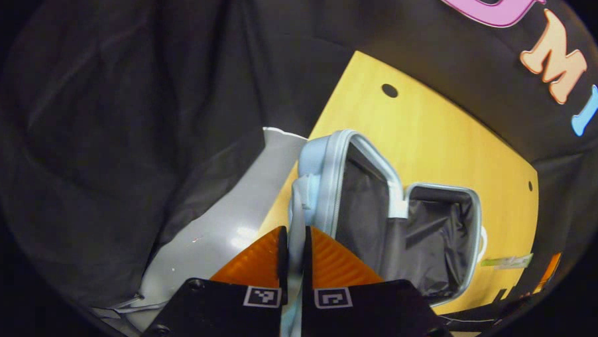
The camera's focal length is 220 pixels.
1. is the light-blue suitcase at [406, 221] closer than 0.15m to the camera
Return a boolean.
False
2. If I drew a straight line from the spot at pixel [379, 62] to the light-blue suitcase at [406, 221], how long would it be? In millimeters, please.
The distance is about 541mm.
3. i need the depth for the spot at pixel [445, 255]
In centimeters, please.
It's 35.4cm away.
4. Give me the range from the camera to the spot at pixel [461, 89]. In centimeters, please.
Depth: 49.5cm.
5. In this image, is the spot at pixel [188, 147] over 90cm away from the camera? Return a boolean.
False
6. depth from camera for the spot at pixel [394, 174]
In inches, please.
12.9in.
